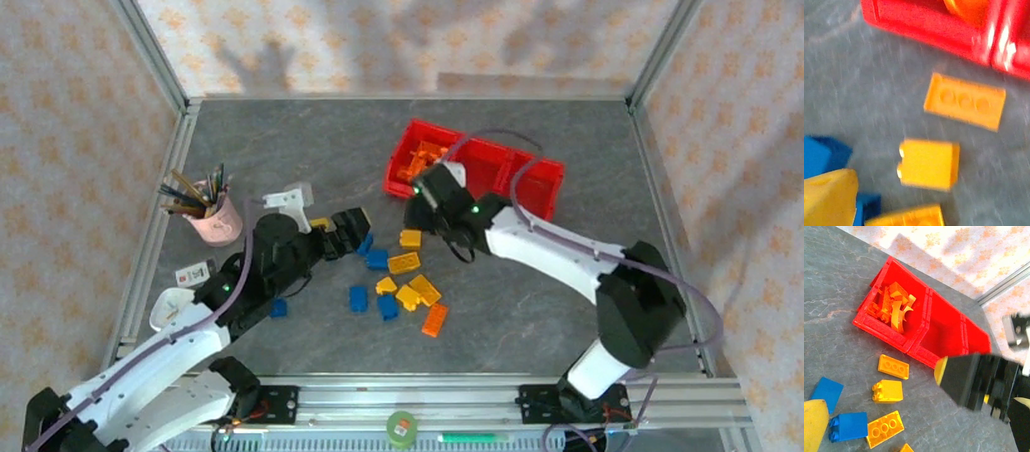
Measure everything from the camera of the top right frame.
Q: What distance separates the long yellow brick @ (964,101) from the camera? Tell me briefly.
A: It's 213 mm away.
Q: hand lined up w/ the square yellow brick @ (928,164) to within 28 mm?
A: no
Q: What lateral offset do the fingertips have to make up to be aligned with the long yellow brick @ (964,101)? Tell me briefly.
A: 13 mm to the right or so.
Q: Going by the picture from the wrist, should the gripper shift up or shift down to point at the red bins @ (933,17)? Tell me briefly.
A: Up from the camera's view.
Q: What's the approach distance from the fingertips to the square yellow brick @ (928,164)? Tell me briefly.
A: 76 mm or so.
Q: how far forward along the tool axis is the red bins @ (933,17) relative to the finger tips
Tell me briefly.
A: 132 mm along the approach axis.
